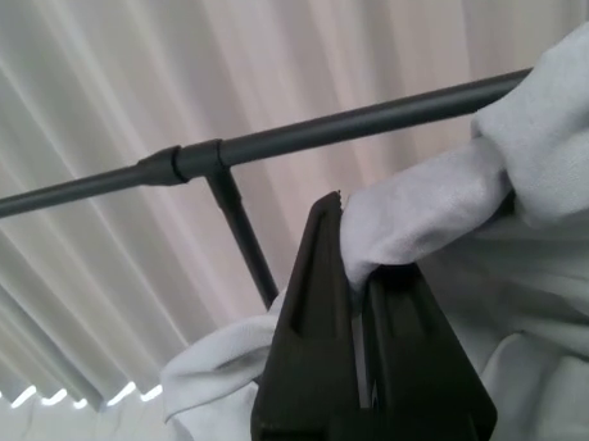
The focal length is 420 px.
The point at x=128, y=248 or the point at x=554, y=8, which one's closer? point at x=554, y=8
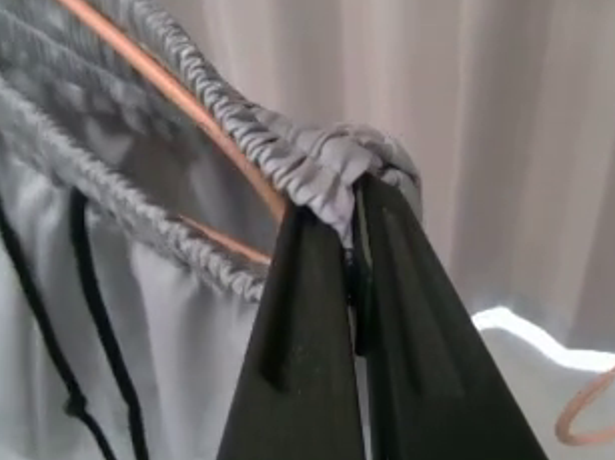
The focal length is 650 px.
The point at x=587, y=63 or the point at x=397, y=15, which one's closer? point at x=587, y=63
